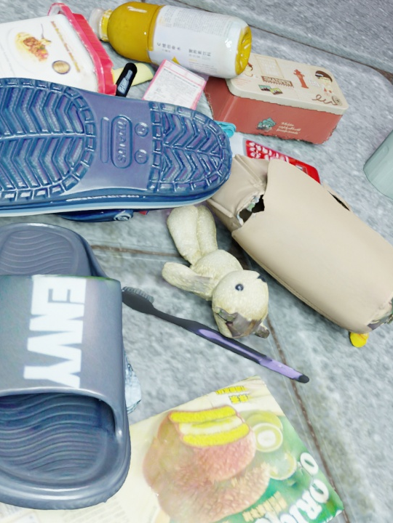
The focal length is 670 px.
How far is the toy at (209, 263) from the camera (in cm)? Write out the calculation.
Edges: (169, 214), (267, 336)
Physical span across the line of sight ≈ 14.0 cm
Span in the image = √((267 − 169)² + (336 − 214)²) = 156 px
Depth = focal length × physical span ÷ span in the image = 670 × 14.0 ÷ 156 = 60.1 cm
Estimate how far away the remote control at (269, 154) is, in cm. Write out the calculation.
Edges: (229, 140), (320, 182)
Physical span across the line of sight ≈ 11.9 cm
Span in the image = √((320 − 229)² + (182 − 140)²) = 100 px
Depth = focal length × physical span ÷ span in the image = 670 × 11.9 ÷ 100 = 79.7 cm
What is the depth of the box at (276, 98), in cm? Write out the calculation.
Edges: (207, 80), (346, 109)
Physical span across the line of sight ≈ 18.1 cm
Span in the image = √((346 − 207)² + (109 − 80)²) = 142 px
Depth = focal length × physical span ÷ span in the image = 670 × 18.1 ÷ 142 = 85.4 cm
